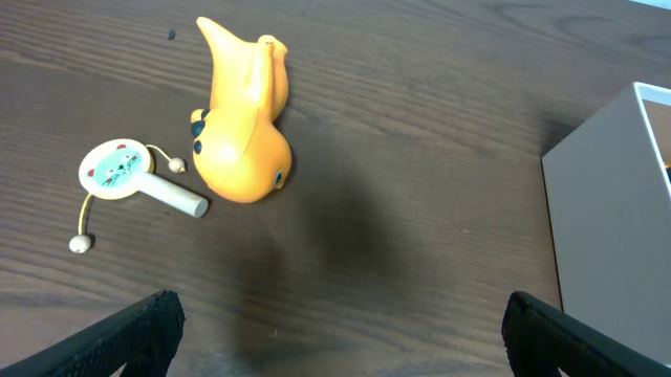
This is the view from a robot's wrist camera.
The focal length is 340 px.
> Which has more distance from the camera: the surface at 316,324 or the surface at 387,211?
The surface at 387,211 is the farther one.
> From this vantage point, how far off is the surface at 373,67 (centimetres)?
About 35.6 centimetres.
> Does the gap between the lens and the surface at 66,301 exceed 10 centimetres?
Yes.
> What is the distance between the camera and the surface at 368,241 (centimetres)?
Around 26.6 centimetres.
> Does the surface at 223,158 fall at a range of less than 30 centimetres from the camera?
Yes.
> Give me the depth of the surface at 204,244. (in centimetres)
Its depth is about 24.6 centimetres.
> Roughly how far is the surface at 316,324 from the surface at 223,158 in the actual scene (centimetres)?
12.7 centimetres or so.
